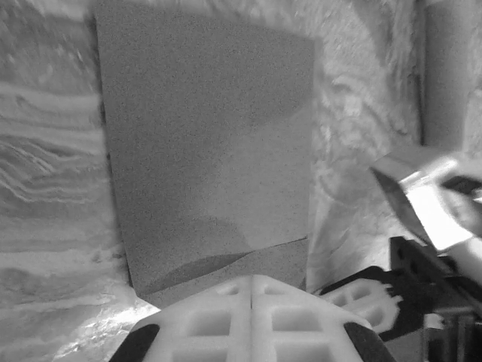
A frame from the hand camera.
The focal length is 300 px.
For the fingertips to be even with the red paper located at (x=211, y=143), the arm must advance 50 millimetres.
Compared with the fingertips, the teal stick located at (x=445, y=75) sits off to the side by 172 millimetres right.
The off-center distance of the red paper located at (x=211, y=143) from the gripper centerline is 16 millimetres left.
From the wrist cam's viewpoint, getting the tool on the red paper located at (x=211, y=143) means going up.
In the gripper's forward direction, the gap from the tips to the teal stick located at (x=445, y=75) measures 204 millimetres.
